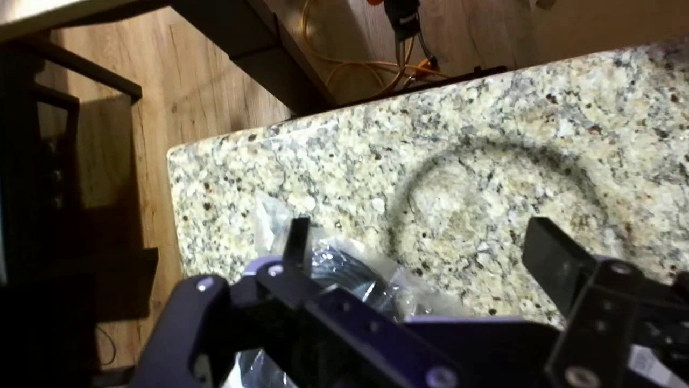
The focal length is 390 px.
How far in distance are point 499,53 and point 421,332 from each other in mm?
1130

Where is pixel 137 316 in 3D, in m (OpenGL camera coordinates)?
(-0.689, -0.399, -1.296)

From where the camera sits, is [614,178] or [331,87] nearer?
[614,178]

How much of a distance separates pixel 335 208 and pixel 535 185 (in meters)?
0.151

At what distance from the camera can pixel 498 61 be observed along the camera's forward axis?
3.492 feet

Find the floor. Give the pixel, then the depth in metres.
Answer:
(177, 81), 1.325 metres

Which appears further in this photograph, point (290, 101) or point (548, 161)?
point (290, 101)

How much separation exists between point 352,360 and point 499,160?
25.0cm

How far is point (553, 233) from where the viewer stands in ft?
0.464

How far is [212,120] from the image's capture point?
1293 millimetres

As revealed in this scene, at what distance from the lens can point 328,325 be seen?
0.086 meters

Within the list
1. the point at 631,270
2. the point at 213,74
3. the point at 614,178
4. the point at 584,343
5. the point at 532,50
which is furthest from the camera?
the point at 213,74

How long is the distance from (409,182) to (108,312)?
137.1cm

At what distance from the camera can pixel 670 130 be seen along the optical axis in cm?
27.8

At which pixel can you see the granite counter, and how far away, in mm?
[334,162], 322 mm

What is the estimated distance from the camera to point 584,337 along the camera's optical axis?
81 millimetres

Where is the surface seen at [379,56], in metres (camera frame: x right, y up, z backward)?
(0.092, 0.402, -1.147)

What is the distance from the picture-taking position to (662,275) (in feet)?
0.893

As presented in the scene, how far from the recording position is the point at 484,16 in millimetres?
1078
